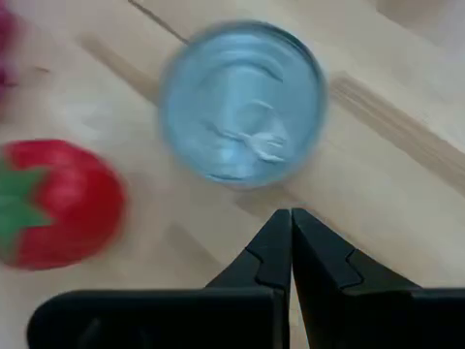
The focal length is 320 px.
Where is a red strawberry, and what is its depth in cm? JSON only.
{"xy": [46, 204], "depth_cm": 13.2}
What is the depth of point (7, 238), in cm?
13.0
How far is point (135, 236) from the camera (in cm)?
18.6
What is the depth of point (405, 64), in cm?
18.5
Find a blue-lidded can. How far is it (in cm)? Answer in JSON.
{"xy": [242, 93], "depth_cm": 15.5}
